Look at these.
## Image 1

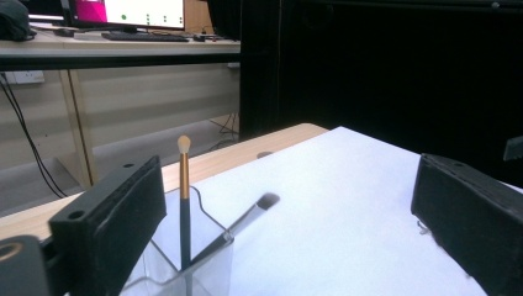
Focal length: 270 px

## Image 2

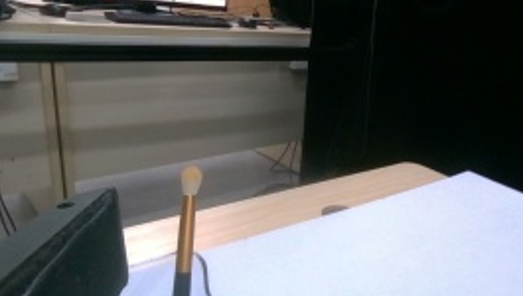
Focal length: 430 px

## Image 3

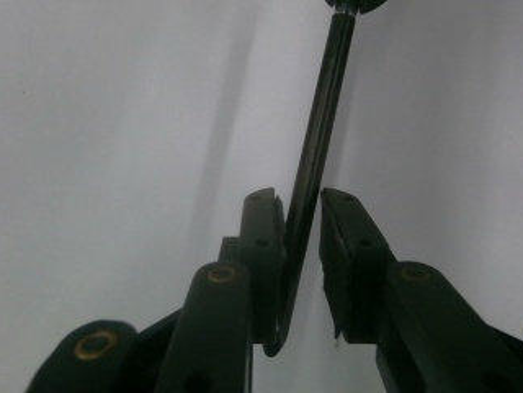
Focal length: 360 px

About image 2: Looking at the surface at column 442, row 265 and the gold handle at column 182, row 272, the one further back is the surface at column 442, row 265.
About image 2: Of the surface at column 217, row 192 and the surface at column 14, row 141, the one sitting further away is the surface at column 217, row 192.
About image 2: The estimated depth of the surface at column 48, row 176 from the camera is 54.4 in.
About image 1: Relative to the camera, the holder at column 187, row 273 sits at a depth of 6.3 in.
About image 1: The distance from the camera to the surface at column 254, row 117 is 63.1 in.
